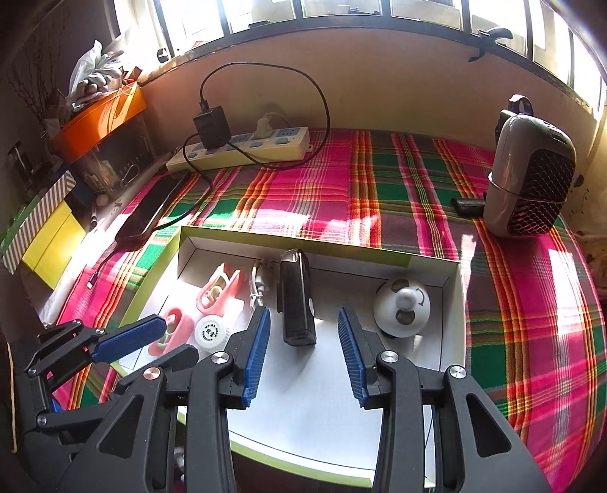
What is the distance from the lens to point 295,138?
0.31 metres

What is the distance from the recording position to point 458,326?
0.12 meters

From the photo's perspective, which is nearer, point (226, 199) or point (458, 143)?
point (226, 199)

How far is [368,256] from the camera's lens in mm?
160

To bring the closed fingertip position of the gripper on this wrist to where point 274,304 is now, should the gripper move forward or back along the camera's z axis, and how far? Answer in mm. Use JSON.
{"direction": "forward", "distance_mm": 48}

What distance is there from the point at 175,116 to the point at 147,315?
459 mm

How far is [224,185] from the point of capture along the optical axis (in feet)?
1.01

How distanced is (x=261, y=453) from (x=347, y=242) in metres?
0.18

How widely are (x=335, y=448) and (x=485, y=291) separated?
17.0 cm

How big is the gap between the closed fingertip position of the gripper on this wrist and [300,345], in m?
0.04

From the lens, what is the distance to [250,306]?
0.540 ft

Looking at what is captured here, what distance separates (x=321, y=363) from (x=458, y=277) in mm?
111

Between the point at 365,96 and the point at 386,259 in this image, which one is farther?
the point at 365,96

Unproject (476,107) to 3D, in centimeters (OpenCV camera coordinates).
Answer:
(30.3, -25.6, 25.6)

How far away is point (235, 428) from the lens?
0.398ft

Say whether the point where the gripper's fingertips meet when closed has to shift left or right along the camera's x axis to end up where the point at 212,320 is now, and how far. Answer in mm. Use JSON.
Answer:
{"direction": "left", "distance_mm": 65}

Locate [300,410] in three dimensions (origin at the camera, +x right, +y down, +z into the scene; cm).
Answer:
(-0.1, 10.1, 12.7)

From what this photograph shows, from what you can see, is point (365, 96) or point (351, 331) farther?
point (365, 96)

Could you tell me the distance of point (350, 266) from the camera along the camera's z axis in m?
0.17

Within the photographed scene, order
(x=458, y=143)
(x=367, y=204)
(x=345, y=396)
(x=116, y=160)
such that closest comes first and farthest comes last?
1. (x=345, y=396)
2. (x=367, y=204)
3. (x=458, y=143)
4. (x=116, y=160)

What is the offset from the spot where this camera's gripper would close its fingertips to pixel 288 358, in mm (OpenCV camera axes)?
(-10, 36, 21)

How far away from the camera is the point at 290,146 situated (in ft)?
0.99

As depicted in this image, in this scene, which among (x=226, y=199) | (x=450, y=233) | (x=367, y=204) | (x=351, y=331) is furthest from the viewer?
(x=226, y=199)

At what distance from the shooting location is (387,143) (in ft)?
1.07

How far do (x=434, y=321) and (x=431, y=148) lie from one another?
29.8 centimetres

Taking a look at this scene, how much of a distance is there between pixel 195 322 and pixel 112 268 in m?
0.18

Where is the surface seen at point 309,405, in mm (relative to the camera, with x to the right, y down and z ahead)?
(5, 98, 128)
